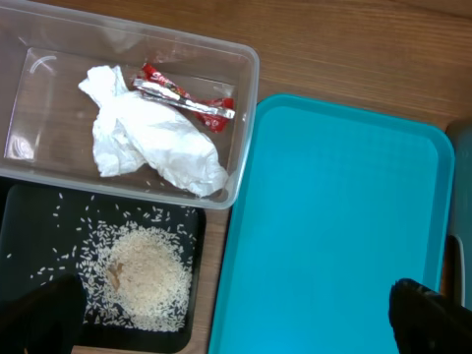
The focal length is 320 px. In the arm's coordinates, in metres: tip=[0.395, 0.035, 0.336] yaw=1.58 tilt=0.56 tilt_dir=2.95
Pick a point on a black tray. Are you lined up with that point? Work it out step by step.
Black tray: pixel (29, 239)
Going straight down, the gripper lands at: (208, 224)
Offset right in the image ≈ -0.230 m
Offset up in the image ≈ -0.020 m
Image right, in the arm's axes = (cos(yaw), sin(yaw)) = (cos(1.58), sin(1.58)) = (-0.009, 1.000)
Image up, in the arm's axes = (-sin(yaw), cos(yaw)) = (-1.000, -0.009)
Move = offset right × image right + offset up × image up = -0.230 × (-0.009, 1.000) + (-0.020) × (-1.000, -0.009) = (0.022, -0.230) m
Target = tip + move = (0.395, 0.035) + (0.022, -0.230) = (0.417, -0.195) m
Length of the move = √(0.022² + (-0.230)²) = 0.231 m
Lined up (within 0.02 m)? 0.231 ≥ 0.02, so no
